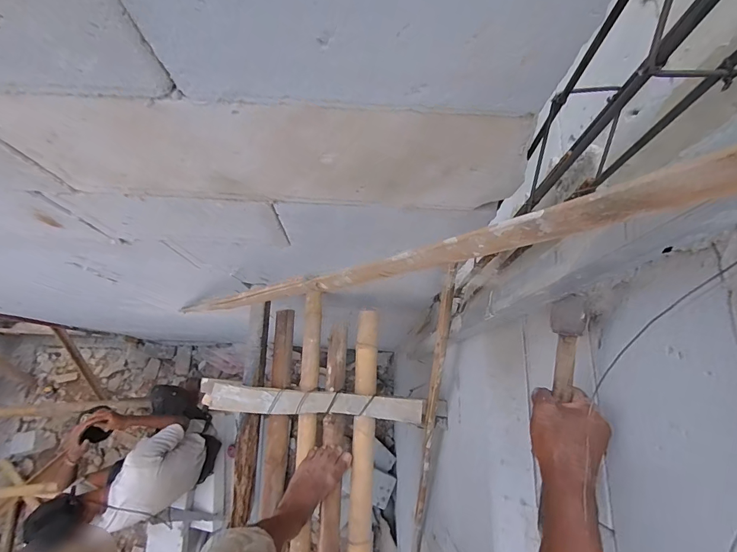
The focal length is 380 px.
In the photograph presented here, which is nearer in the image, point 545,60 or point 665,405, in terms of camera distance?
point 545,60

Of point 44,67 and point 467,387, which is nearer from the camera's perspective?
point 44,67

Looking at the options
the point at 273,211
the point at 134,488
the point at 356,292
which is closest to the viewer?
the point at 273,211

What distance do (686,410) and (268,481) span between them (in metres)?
0.904

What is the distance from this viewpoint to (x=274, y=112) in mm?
360

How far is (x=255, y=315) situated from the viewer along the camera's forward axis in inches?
41.03

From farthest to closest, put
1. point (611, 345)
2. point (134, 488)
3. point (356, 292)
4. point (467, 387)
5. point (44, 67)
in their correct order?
point (134, 488), point (356, 292), point (467, 387), point (611, 345), point (44, 67)

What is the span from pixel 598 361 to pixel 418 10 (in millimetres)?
438

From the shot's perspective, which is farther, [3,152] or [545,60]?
[3,152]

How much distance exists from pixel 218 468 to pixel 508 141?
101.42 inches

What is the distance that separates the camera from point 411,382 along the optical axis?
200.2 cm

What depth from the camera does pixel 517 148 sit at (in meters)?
0.397

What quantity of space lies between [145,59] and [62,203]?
0.425 metres

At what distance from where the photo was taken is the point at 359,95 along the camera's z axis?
33.3 cm

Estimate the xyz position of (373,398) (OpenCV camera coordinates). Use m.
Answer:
(0.013, 0.313, 0.979)

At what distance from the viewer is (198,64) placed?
1.020ft

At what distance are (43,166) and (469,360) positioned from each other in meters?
0.772

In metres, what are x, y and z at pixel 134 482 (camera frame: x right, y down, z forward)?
(-1.060, 0.936, 1.729)

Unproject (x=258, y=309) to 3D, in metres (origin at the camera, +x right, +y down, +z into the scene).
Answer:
(-0.301, 0.091, 1.043)

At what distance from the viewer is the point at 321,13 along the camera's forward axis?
0.258 meters

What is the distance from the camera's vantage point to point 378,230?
2.086 ft

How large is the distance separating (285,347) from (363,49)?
34.39 inches

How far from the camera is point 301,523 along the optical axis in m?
0.871
